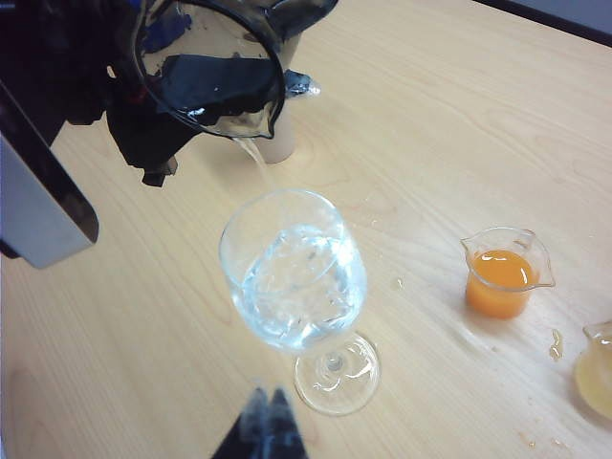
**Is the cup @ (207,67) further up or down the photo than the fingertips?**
up

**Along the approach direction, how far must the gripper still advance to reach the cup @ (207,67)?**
about 131 millimeters

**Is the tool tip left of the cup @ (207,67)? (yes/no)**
no

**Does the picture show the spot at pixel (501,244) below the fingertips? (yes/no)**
no

